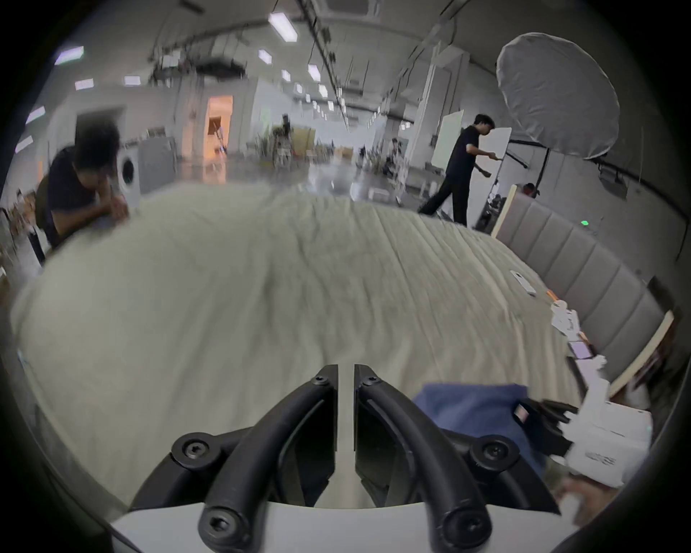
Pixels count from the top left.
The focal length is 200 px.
farther target (the spot at pixel (360, 184), the spot at pixel (515, 359)): The spot at pixel (360, 184)
range to the spot at pixel (375, 149): 6.17 m
direct distance the spot at pixel (368, 102)–the spot at pixel (479, 390): 8.06 m
